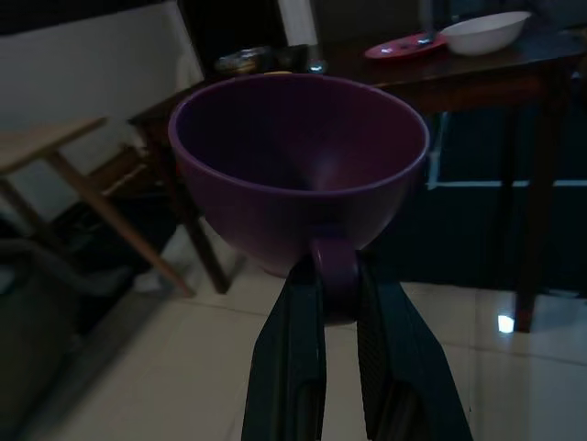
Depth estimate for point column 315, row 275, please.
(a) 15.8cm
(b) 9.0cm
b
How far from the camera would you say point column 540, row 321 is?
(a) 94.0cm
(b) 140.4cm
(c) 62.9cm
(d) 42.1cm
a
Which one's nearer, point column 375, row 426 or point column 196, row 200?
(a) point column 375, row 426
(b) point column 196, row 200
a
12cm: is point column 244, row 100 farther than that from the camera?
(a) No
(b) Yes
b
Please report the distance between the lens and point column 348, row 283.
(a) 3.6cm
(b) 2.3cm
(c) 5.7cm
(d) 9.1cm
d
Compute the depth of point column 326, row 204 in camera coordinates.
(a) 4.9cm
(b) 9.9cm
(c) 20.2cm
b
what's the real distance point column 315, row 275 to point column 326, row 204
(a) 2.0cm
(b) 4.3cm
a
